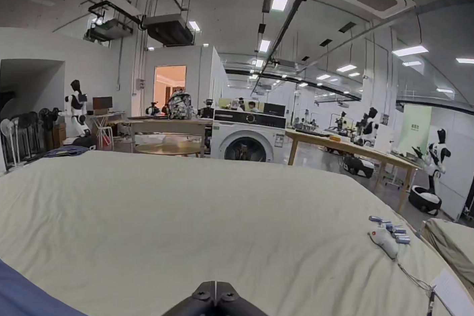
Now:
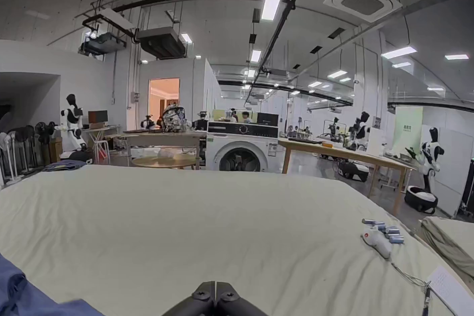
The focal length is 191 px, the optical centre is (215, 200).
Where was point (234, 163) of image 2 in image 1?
[239, 152]
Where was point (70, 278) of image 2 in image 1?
[67, 269]
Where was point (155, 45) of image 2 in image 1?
[162, 32]
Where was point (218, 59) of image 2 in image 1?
[226, 48]
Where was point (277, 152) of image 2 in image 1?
[284, 143]
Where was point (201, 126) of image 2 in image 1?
[207, 114]
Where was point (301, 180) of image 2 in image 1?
[308, 173]
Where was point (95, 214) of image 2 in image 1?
[95, 201]
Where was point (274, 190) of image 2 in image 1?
[280, 181]
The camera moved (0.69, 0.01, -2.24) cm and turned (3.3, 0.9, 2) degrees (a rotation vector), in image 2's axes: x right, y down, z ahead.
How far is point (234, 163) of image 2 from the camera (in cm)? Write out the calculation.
Same point in image 1: (239, 152)
Lens distortion: small
Without the rotation = (239, 152) rotated by (-3.3, -0.9, -2) degrees = (234, 163)
Disparity in x = 234 - 234 = 0 px, too small to triangulate
Depth ~ 160.0 cm
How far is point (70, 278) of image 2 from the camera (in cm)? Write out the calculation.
Same point in image 1: (67, 269)
Lens distortion: too large to triangulate
Depth ~ 28.9 cm
